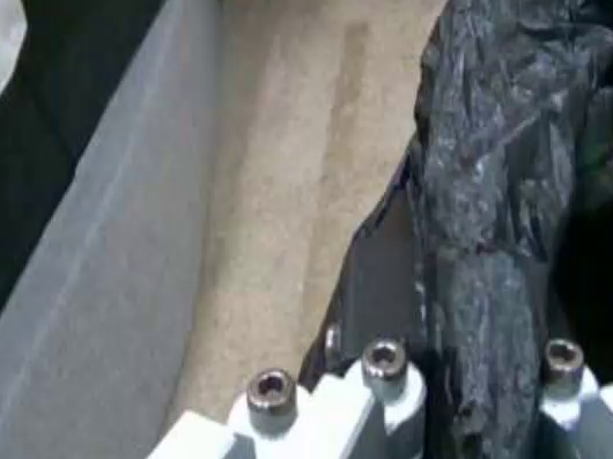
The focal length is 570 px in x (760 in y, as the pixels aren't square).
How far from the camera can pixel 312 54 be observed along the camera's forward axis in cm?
91.9

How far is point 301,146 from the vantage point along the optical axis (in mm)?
784

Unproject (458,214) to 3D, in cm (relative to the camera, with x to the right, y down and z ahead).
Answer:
(2.7, -0.2, 9.8)

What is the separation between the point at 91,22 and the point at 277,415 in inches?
21.96

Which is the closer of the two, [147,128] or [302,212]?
[147,128]

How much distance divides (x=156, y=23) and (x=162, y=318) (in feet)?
0.94

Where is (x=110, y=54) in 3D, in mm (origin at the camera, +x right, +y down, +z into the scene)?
(-199, -135, 611)

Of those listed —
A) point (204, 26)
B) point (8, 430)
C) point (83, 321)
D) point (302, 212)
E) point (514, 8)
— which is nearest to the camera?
point (514, 8)

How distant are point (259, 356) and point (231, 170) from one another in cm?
27.0

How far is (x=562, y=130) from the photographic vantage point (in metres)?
0.10

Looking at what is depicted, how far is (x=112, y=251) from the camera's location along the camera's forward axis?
1.717 feet

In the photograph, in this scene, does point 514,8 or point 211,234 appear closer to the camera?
point 514,8

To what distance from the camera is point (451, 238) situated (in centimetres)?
9.7

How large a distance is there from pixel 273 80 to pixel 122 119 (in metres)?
0.35

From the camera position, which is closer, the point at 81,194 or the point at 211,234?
the point at 81,194

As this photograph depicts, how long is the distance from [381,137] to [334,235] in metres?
0.14

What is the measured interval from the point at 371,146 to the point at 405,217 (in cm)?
62.5

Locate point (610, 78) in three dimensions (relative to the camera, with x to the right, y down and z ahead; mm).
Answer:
(67, -25, 116)

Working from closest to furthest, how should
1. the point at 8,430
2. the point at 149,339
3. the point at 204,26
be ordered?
the point at 8,430 < the point at 149,339 < the point at 204,26

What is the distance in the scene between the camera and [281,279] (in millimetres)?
646

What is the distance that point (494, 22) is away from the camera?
11.1 cm

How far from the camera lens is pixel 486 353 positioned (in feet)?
0.29

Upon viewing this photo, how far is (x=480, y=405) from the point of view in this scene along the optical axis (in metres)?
0.09
